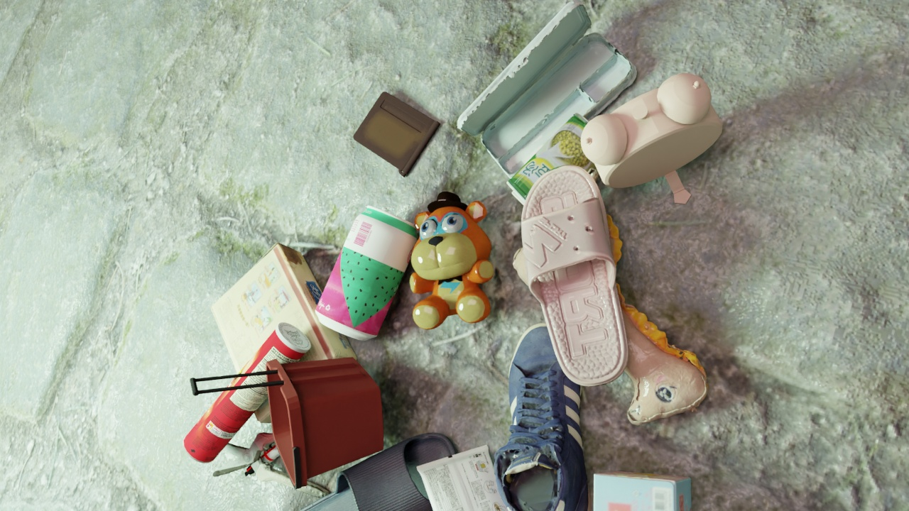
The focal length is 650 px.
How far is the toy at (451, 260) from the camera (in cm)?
81.5
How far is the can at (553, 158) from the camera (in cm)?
78.4
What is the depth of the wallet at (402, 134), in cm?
95.1
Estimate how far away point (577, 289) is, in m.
0.648
